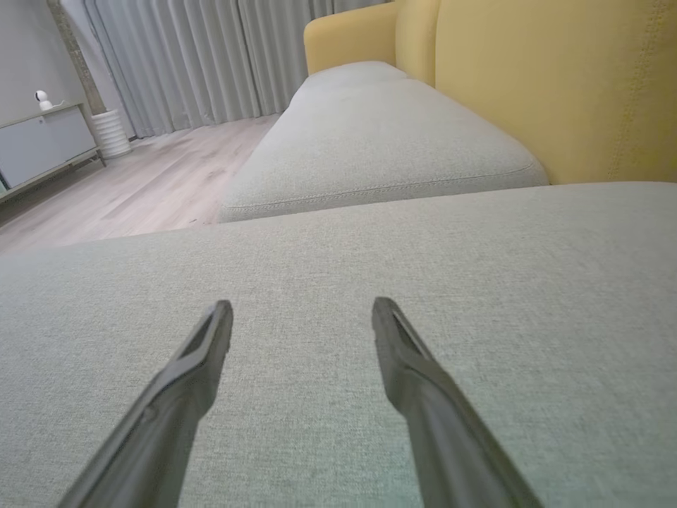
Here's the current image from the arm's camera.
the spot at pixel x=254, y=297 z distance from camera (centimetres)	25.8
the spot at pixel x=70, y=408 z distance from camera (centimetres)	18.7
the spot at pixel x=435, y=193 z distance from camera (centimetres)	57.3
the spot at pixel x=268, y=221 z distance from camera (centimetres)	40.7
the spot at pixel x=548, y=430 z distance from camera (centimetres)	16.1
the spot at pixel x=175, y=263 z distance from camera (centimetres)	32.6
